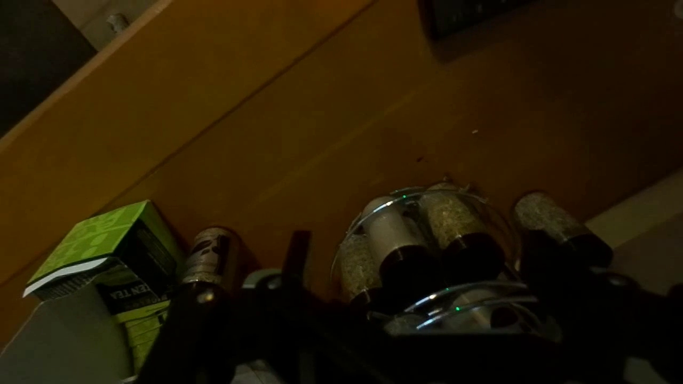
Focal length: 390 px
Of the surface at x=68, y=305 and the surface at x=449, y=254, the surface at x=449, y=254 is higher.
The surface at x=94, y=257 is 8.2 cm above the countertop.
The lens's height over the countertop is 31.9 cm.
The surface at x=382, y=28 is 0.0 cm above the countertop.
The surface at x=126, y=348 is 5.2 cm above the countertop.
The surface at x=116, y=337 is 5.3 cm above the countertop.
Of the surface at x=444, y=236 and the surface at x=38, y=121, the surface at x=444, y=236 is higher.
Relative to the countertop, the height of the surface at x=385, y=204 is 3.5 cm.
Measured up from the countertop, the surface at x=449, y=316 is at 15.4 cm.
